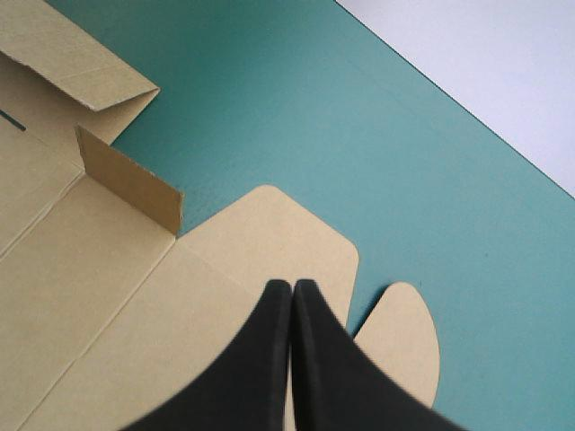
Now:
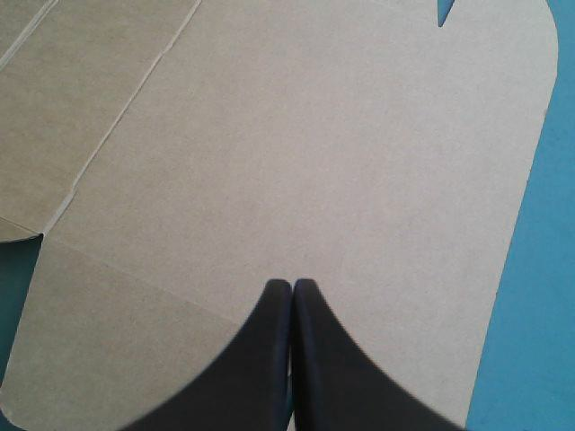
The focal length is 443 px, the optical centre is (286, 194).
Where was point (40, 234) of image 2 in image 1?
out of view
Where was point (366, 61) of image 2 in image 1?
hidden
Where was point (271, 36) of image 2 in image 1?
[190, 347]
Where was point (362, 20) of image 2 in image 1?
hidden
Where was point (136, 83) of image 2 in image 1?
[45, 393]
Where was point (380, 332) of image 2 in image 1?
out of view
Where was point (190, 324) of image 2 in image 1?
out of view
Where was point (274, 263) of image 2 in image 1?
out of view
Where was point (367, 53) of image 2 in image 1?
hidden
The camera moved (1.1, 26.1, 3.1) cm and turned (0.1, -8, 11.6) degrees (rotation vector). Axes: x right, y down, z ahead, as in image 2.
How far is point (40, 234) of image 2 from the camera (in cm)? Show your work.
In image 1: out of view, so can't triangulate
Estimated depth ≈ 28.8 cm
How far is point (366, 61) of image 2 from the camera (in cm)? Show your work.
In image 1: hidden, so can't triangulate
Estimated depth ≈ 34.7 cm
